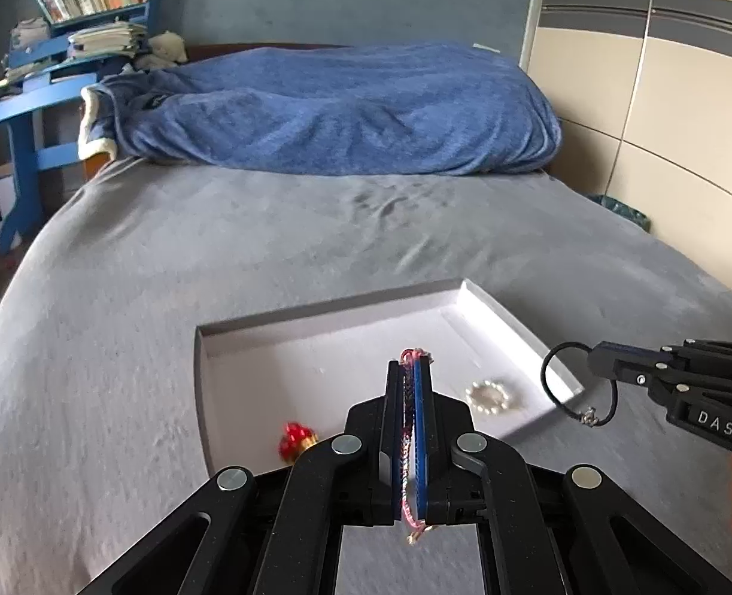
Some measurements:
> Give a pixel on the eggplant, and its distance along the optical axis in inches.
Not visible.
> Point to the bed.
(x=170, y=256)
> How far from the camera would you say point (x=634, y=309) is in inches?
17.4
